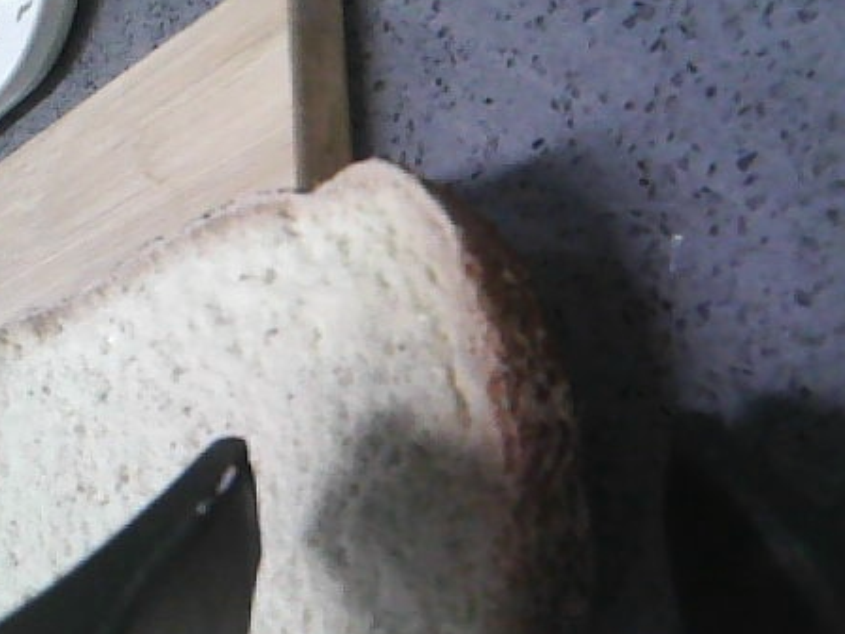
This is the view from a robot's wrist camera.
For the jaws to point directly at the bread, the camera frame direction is up.
